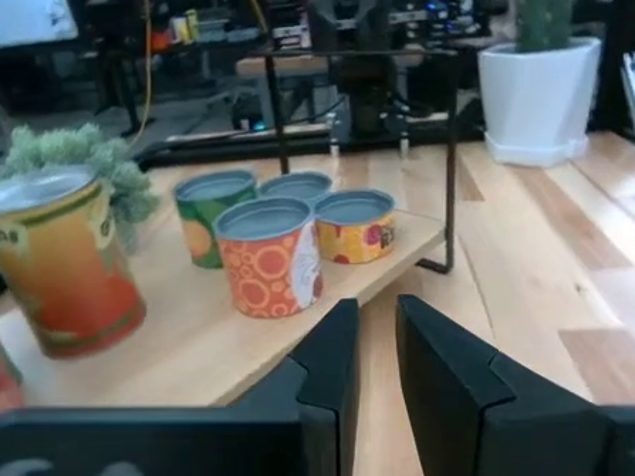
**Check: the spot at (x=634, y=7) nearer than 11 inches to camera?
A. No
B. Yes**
A. No

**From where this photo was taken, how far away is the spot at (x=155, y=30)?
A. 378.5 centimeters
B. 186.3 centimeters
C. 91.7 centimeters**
A. 378.5 centimeters

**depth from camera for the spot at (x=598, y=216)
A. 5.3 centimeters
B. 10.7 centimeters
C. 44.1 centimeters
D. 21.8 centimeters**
C. 44.1 centimeters

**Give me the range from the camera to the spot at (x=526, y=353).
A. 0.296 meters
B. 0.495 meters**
A. 0.296 meters

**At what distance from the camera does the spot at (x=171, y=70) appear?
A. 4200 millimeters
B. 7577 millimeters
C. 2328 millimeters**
A. 4200 millimeters

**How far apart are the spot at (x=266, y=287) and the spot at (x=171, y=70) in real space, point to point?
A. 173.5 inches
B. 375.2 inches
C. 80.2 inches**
A. 173.5 inches

